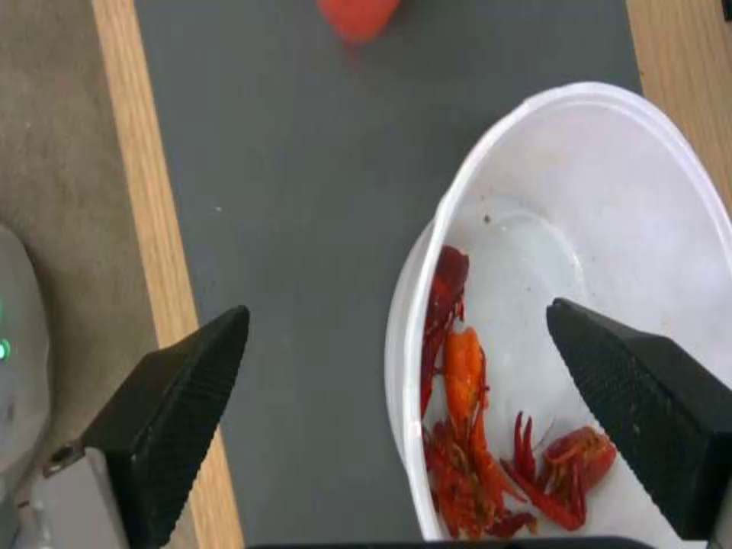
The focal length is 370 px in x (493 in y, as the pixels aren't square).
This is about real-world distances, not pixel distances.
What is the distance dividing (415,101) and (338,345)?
141mm

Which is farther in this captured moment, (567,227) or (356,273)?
(567,227)

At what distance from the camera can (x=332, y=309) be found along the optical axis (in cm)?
23.9

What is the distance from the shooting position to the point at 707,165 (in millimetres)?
374

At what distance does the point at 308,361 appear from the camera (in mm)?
232

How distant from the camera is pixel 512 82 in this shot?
0.968 feet

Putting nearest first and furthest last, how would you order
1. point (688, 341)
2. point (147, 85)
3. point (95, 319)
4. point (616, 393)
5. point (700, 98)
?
1. point (616, 393)
2. point (147, 85)
3. point (688, 341)
4. point (700, 98)
5. point (95, 319)

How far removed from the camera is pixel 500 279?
0.28m

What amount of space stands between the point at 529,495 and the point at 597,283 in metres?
0.13

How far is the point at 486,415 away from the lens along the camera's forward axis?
265 millimetres

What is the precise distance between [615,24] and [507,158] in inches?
8.64

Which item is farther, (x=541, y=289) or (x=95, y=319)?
(x=95, y=319)

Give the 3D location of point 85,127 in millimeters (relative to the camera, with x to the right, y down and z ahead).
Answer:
(-689, -268, 894)

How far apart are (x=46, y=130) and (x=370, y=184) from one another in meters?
1.01

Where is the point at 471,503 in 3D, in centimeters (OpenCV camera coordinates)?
(6.3, 10.4, 22.2)

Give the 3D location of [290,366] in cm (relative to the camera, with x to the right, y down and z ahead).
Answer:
(-4.7, 4.3, 22.9)

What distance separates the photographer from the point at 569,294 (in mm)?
296

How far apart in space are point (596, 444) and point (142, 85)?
345 millimetres

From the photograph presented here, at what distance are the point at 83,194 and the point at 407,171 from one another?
0.96m

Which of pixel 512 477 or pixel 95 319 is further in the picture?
pixel 95 319

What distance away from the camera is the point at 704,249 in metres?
0.24

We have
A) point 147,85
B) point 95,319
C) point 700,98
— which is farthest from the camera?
point 95,319

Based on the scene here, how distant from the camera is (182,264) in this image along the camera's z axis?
0.21 meters
